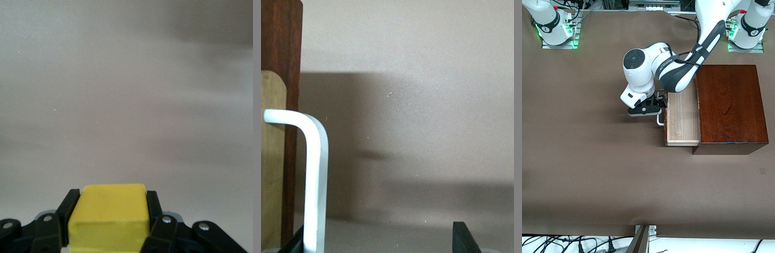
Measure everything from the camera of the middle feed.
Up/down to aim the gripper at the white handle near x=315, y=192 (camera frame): up
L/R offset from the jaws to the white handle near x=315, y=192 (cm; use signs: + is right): -3.4
